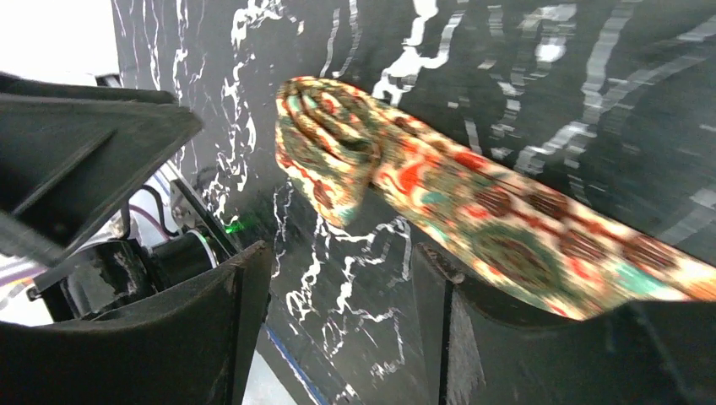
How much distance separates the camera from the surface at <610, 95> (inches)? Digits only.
4.8

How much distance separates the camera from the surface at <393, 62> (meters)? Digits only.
0.177

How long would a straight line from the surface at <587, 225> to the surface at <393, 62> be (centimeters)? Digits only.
11.1

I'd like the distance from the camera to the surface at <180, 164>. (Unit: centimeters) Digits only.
41.0

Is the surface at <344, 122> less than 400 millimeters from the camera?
yes

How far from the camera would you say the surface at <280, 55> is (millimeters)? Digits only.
232

